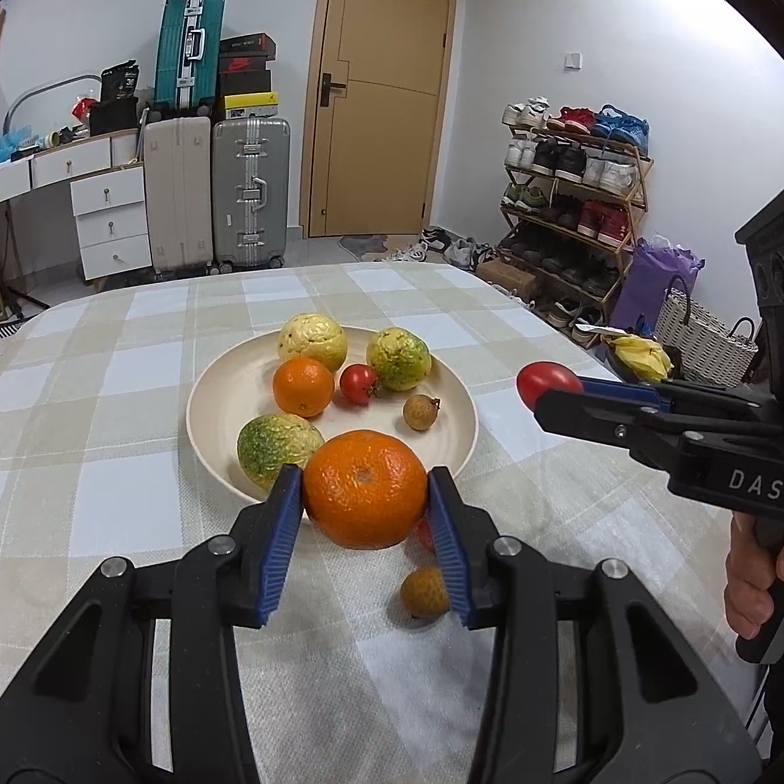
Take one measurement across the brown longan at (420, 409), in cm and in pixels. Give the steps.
Physical size ~ 2.6 cm
Edge pixels: (414, 431), (425, 394)
Apparent size = sqrt((425 - 414)**2 + (431 - 394)**2) = 39 px
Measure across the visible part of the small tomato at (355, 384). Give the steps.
Physical size ~ 3.0 cm
Edge pixels: (348, 402), (364, 363)
Apparent size = sqrt((364 - 348)**2 + (402 - 363)**2) = 42 px
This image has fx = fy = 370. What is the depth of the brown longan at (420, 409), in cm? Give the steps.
Distance = focal length * physical size / apparent size = 370 * 2.6 / 39 = 24.7 cm
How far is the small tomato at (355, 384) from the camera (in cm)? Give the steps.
Distance = focal length * physical size / apparent size = 370 * 3.0 / 42 = 26.4 cm
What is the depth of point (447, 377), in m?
0.284
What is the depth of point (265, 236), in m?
1.565
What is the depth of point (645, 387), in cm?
13.9
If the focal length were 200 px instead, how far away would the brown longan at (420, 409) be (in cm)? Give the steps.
Distance = focal length * physical size / apparent size = 200 * 2.6 / 39 = 13.3 cm
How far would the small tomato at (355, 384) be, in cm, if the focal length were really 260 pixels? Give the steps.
Distance = focal length * physical size / apparent size = 260 * 3.0 / 42 = 18.6 cm
